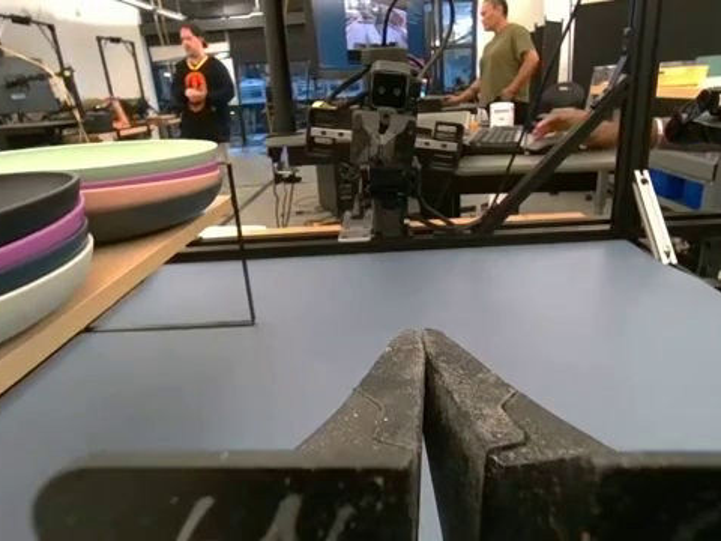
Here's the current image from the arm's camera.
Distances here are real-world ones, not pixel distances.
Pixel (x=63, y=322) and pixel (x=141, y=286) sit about 18.8 inches from each other.
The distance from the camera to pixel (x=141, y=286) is 26.8 inches.
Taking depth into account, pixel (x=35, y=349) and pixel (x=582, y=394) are 13.9 inches apart.
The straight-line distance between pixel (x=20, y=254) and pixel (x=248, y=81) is 186.7 inches.
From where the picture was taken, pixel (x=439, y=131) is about 22.8 inches away.
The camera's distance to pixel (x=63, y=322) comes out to 9.2 inches.
